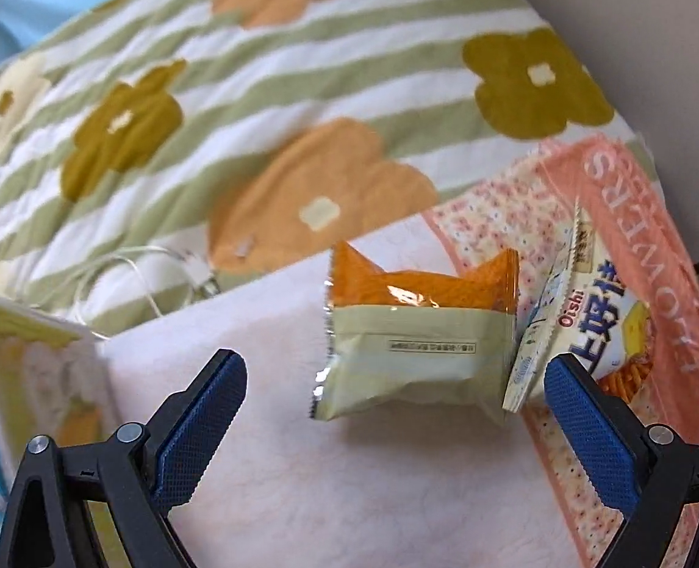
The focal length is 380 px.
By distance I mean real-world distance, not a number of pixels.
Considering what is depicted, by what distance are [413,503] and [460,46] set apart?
0.664 meters

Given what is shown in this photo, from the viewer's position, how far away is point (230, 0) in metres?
0.597

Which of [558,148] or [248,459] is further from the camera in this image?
[558,148]

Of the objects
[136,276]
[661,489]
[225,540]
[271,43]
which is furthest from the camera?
[271,43]

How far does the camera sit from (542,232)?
256mm

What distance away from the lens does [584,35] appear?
57.0 centimetres

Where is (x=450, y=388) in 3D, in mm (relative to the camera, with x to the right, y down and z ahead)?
(51, 55, 183)

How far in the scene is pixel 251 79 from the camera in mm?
533

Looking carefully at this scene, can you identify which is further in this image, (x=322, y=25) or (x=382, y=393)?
(x=322, y=25)

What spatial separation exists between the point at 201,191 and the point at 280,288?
29.9 centimetres

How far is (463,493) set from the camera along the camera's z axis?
193 millimetres

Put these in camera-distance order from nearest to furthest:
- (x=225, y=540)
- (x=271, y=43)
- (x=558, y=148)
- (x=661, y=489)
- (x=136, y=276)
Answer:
(x=661, y=489) < (x=225, y=540) < (x=558, y=148) < (x=136, y=276) < (x=271, y=43)

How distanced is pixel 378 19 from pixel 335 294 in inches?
24.09

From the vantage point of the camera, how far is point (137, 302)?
16.87 inches

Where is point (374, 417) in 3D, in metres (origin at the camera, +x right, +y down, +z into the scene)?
(0.013, 0.081, 0.217)

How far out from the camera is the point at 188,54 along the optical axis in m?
0.562

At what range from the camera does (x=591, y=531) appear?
17.3cm

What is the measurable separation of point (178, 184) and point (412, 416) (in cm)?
45.2

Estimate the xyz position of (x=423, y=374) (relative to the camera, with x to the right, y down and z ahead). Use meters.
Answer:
(0.037, 0.046, 0.184)

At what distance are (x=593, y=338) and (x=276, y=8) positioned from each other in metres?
0.765

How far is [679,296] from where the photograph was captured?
7.68 inches

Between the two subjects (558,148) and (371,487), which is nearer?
(371,487)

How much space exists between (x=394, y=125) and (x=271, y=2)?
1.362 feet
